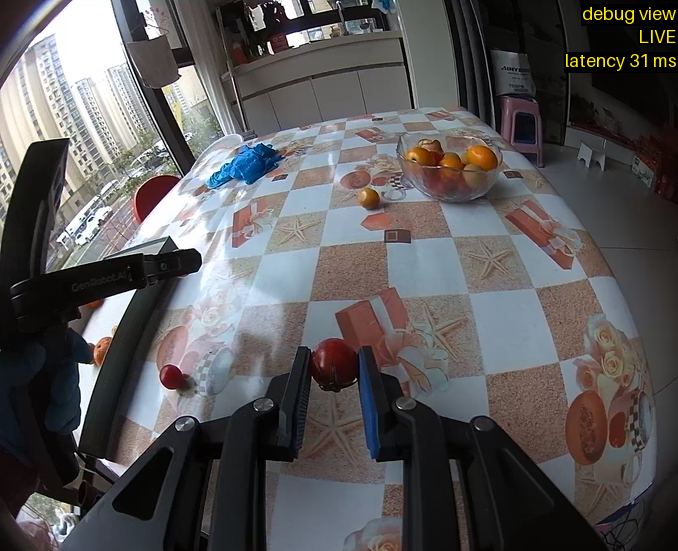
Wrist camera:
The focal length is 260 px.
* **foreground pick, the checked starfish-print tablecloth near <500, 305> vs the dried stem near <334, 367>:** the dried stem
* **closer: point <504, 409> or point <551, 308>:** point <504, 409>
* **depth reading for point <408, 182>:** 30.3 centimetres
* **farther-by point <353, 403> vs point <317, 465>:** 2.2 centimetres
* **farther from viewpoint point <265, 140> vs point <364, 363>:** point <265, 140>
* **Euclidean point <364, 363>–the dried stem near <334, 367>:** 1.3 centimetres
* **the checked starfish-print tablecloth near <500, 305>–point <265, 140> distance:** 65.0 centimetres
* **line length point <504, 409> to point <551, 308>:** 9.3 centimetres
